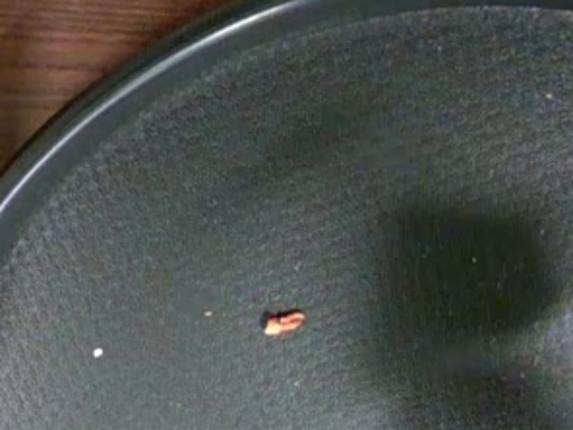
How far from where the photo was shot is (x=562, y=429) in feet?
0.782

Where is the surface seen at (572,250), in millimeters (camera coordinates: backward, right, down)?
(-216, 88, 12)

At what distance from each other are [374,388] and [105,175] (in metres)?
0.117

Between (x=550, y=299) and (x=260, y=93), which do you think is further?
(x=550, y=299)

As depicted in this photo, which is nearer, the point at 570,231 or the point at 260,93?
the point at 260,93

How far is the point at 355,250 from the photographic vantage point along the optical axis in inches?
8.06

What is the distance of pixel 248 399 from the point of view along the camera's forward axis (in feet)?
0.708

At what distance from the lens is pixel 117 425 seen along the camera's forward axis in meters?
0.211

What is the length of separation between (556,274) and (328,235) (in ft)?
0.247

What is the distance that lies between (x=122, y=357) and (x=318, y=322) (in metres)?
0.066

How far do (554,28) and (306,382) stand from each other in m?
0.129

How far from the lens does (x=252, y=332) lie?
0.208 metres

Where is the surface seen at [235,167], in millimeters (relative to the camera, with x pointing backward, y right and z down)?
(-189, -16, -14)

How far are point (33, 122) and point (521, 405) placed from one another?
190 millimetres

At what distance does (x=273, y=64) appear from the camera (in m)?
0.180

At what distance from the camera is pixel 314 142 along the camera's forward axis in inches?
7.52

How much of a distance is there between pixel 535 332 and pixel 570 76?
0.082 metres

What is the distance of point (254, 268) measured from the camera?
0.201m

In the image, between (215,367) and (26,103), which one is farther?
(215,367)

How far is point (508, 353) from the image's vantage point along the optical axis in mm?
225

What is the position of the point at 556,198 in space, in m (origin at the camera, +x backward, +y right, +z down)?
(-0.209, 0.080, -0.004)
